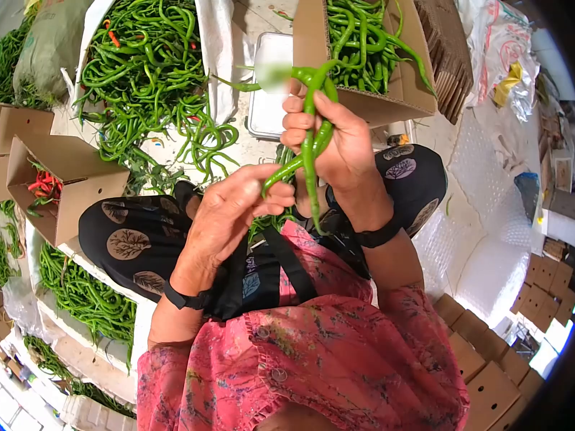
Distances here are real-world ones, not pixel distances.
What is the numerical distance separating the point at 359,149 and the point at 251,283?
0.882 ft

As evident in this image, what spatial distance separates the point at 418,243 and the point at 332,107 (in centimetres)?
70.1

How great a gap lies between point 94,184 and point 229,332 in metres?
0.524

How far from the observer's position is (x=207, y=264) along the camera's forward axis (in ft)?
0.844

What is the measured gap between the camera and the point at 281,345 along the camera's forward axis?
22.6 cm

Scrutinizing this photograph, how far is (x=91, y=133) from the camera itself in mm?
529

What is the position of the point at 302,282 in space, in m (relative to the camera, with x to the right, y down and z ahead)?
(0.026, 0.105, 0.337)

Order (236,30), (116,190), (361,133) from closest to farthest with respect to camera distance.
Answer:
(361,133) → (236,30) → (116,190)

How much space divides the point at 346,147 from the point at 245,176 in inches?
4.49

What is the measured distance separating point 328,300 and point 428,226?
0.575m

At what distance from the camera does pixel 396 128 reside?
0.692m

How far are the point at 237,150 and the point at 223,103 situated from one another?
15.3 cm

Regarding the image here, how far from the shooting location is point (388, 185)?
0.315 meters

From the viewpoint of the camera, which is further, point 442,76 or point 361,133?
point 442,76

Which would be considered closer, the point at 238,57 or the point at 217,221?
the point at 217,221

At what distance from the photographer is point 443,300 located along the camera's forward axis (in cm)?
94.2

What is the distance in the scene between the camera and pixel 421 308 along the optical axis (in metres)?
0.247

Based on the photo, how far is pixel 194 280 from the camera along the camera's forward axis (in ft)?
0.848

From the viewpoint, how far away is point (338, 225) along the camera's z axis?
0.295 metres

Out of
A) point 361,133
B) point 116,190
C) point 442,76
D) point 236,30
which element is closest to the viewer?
point 361,133

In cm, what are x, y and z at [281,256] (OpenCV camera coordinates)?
(-0.9, 7.3, 38.5)

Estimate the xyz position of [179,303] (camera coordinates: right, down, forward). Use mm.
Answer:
(-141, 121, 256)
